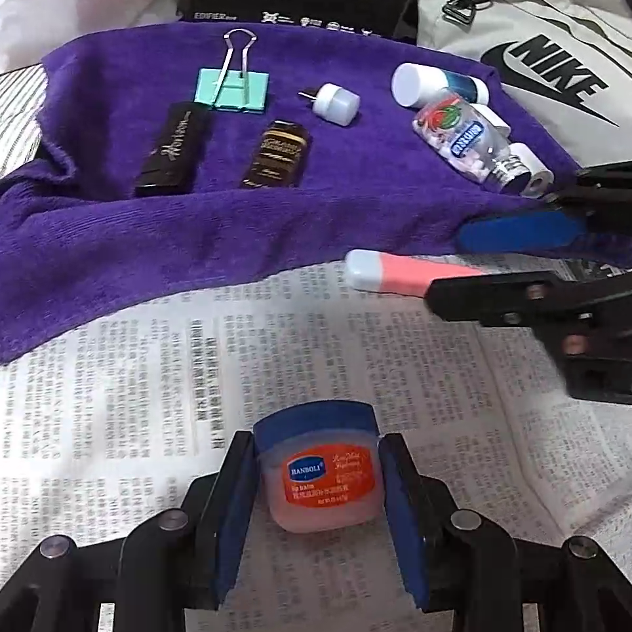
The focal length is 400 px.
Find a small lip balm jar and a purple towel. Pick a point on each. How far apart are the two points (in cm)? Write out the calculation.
Small lip balm jar: pixel (318, 450), depth ≈ 10.4 cm
Purple towel: pixel (56, 248), depth ≈ 10.8 cm
Difference across the image ≈ 10.3 cm
Depth difference = 10.8 − 10.4 = 0.4 cm
Straight-line distance = √(difference across the image² + depth difference²) = √(10.3² + 0.4²) = 10.3 cm
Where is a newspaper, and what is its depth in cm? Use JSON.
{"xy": [78, 438], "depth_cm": 11.3}
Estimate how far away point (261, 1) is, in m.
0.271
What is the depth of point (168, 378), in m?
0.131
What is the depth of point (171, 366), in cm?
13.3
